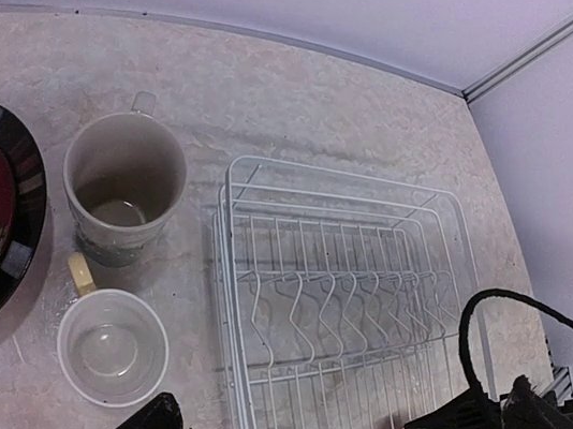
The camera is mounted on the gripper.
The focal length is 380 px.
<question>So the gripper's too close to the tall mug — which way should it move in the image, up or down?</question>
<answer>Down</answer>
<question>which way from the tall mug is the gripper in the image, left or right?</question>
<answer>Right</answer>
